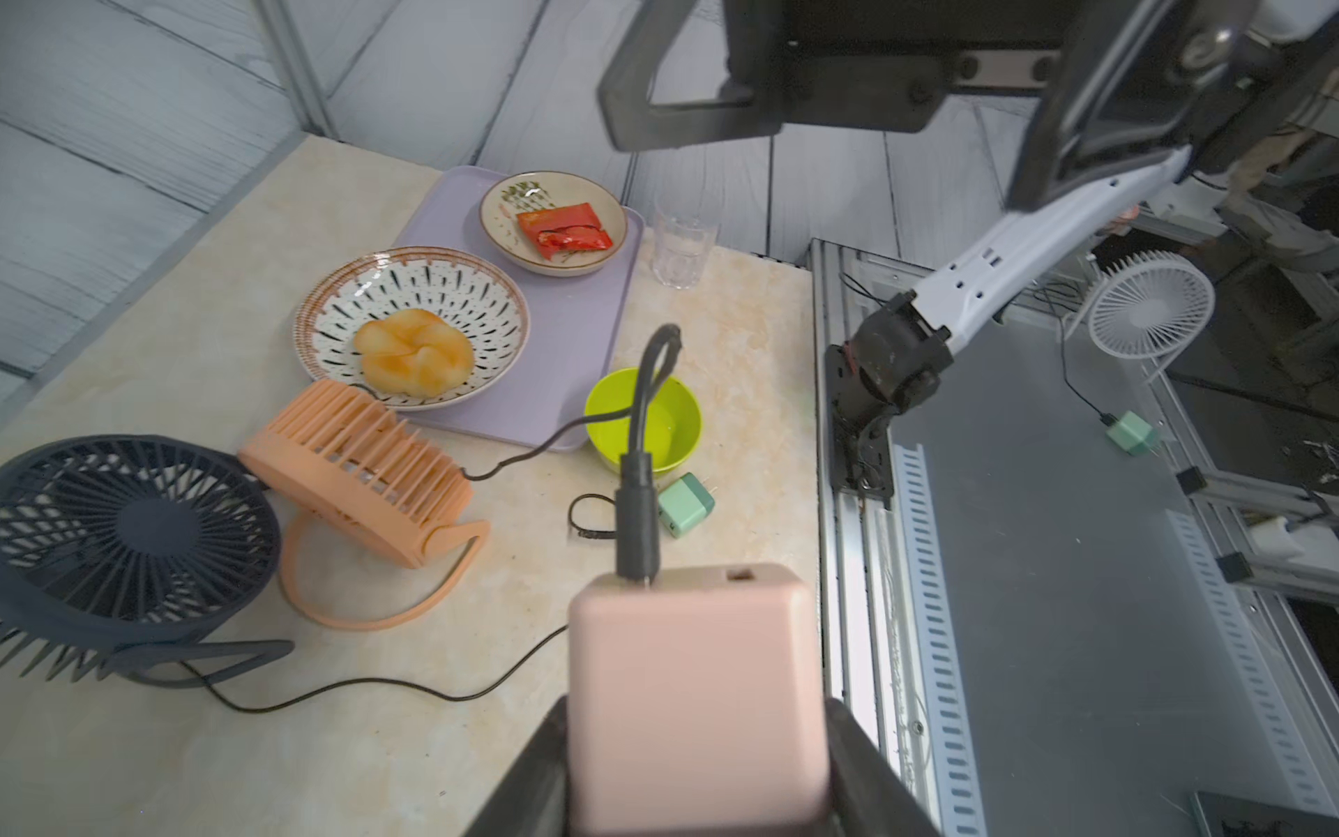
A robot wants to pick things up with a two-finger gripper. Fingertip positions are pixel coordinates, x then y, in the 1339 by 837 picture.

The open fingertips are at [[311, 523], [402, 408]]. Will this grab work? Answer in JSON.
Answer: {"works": true}

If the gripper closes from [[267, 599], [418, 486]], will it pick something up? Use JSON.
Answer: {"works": false, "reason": "slips"}

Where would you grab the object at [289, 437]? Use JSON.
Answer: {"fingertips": [[312, 525], [414, 413]]}

